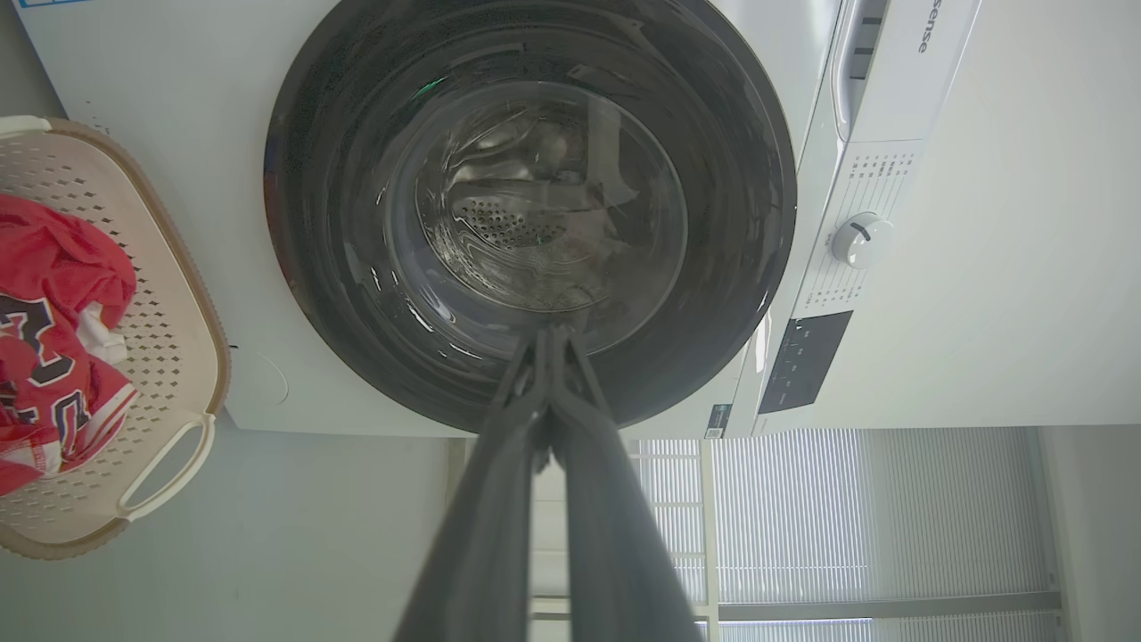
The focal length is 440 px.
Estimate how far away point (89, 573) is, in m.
0.44
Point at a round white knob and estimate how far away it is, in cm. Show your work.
Location: (866, 237)
Endpoints: (849, 266), (877, 216)
Size in pixels = √((877 - 849)² + (266 - 216)²) = 57 px
Real size ≈ 5.6 cm
Distance from the camera = focal length · real size / size in pixels = 440 · 5.6 / 57 = 43.2 cm
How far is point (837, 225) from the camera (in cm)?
44.1
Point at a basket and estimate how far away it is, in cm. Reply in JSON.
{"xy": [85, 181], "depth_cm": 35.1}
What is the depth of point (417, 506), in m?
1.35
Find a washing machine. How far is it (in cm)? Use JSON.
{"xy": [457, 172], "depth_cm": 45.9}
